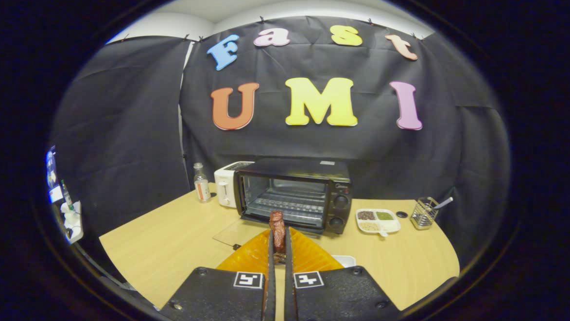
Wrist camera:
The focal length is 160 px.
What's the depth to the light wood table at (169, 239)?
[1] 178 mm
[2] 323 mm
2
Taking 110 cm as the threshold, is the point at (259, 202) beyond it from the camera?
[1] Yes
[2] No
2
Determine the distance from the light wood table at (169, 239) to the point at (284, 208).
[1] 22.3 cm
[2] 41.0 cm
2
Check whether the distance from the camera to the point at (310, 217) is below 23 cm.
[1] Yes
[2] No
2
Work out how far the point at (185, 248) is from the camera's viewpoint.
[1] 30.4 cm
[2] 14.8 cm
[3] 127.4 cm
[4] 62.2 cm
1
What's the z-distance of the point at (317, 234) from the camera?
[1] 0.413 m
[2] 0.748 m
1
